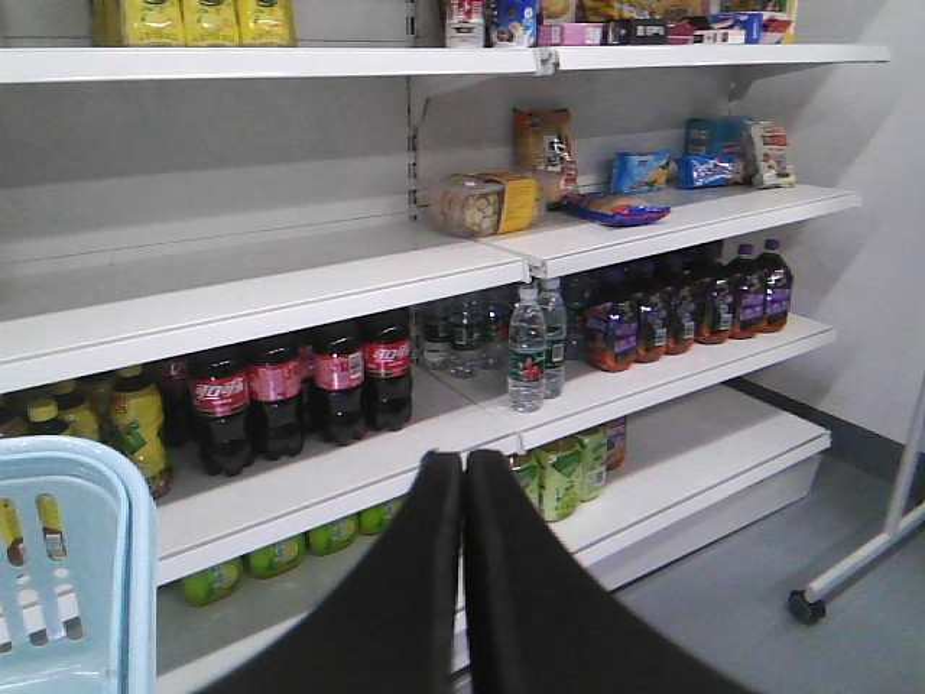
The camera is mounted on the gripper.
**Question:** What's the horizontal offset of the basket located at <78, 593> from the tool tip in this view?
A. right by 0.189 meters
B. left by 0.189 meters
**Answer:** B. left by 0.189 meters

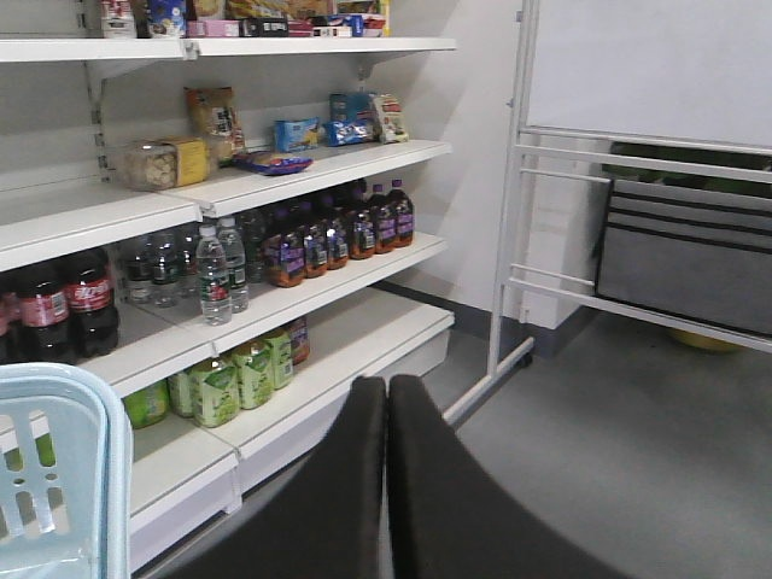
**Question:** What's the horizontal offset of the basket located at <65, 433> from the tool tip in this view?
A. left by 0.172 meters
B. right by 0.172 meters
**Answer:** A. left by 0.172 meters

